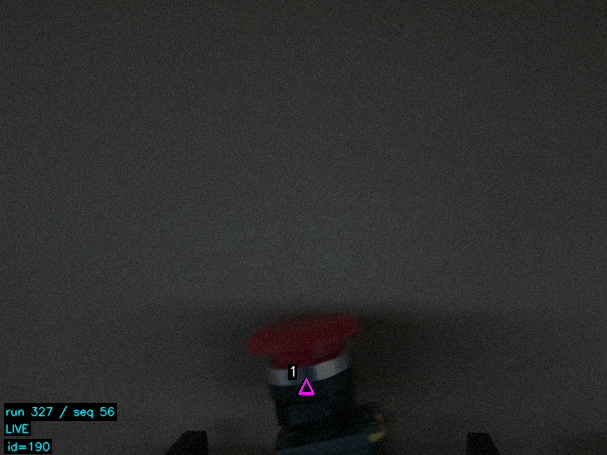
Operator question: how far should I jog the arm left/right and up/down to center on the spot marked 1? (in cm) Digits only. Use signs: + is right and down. -0.9, -2.9
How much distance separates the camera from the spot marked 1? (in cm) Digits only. 14.1
